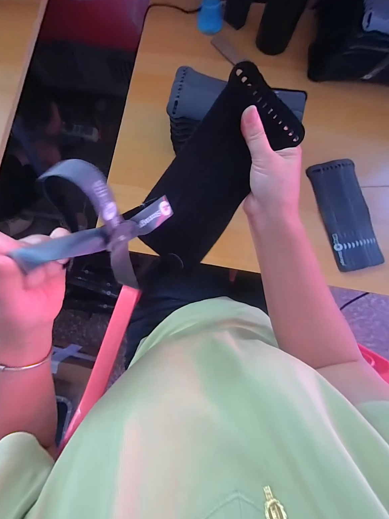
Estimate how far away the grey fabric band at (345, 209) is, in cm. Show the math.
Endpoints: (327, 161), (362, 269)
Physical size: about 20.6 cm
Size in pixels = sqrt((362 - 327)^2 + (269 - 161)^2) = 114 px
Focal length: about 220 px
Distance = focal length * physical size / size in pixels = 220 * 20.6 / 114 = 39.8 cm
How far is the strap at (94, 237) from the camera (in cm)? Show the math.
Endpoints: (40, 176), (158, 227)
Physical size: about 10.7 cm
Size in pixels = sqrt((158 - 40)^2 + (227 - 176)^2) = 129 px
Distance = focal length * physical size / size in pixels = 220 * 10.7 / 129 = 18.2 cm
